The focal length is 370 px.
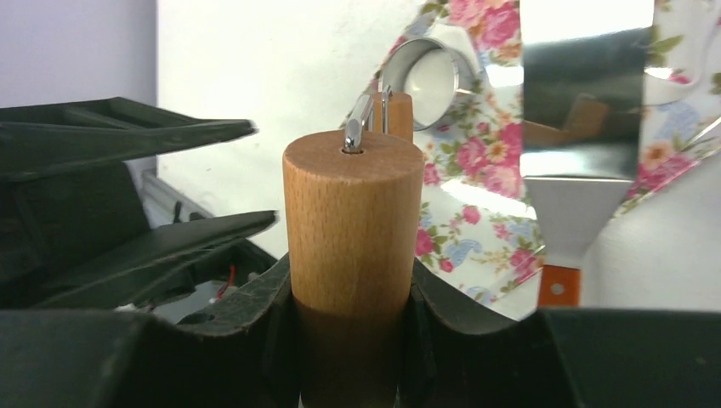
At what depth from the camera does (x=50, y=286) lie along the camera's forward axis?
0.441 feet

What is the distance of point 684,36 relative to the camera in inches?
8.33

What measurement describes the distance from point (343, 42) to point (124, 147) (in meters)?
0.285

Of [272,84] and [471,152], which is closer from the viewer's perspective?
[471,152]

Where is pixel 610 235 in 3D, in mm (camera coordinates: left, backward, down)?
(-175, -254, 22)

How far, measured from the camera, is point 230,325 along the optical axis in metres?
0.068

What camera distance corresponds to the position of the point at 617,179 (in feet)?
0.789

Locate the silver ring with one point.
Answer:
(398,61)

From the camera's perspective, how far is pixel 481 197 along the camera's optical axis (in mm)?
302

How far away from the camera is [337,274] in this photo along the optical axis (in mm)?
76

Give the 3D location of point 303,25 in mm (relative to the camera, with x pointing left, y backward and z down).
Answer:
(59, -398, -193)

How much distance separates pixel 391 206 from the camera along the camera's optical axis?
0.232 ft

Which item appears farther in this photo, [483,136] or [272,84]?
[272,84]

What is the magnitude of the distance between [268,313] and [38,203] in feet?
0.433

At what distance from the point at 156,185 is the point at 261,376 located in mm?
720

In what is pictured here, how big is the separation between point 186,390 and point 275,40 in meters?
0.445

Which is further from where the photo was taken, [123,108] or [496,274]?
[496,274]

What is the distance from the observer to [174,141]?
0.444ft
